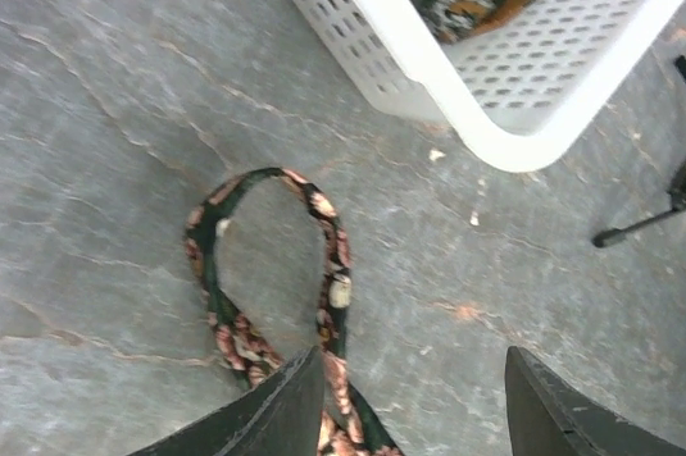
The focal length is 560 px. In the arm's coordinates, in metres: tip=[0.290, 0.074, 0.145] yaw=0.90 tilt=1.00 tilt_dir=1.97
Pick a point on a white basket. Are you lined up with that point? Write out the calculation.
White basket: at (519, 85)
Spot straight below the gripper: (245, 318)
Error right in the picture ~ 0.103 m
Error up in the picture ~ 0.105 m
Picture right, in the arm's axes = (cos(yaw), sin(yaw)) = (cos(0.90), sin(0.90)) = (0.622, 0.783)
Picture up, in the arm's axes = (-sin(yaw), cos(yaw)) = (-0.783, 0.622)
Move = error right * picture right + error up * picture up = 0.103 * (0.622, 0.783) + 0.105 * (-0.783, 0.622) = (-0.018, 0.146) m
Target = tip + move = (0.290, 0.074) + (-0.018, 0.146) = (0.272, 0.220) m
Length of the move = sqrt((-0.018)**2 + 0.146**2) = 0.147 m
Lined up (within 0.02 m)? 0.147 >= 0.02, so no
